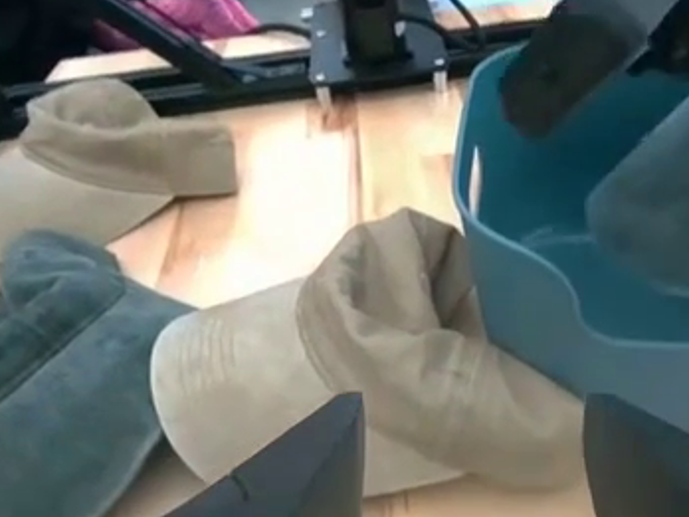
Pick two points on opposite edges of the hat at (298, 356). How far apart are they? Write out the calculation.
Physical size ≈ 16.0 cm
Edge pixels: (154, 363), (496, 347)
Size in pixels = √((496 - 154)² + (363 - 347)²) = 342 px
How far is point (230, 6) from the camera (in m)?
0.883
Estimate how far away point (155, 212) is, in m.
0.475
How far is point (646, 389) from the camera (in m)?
0.269
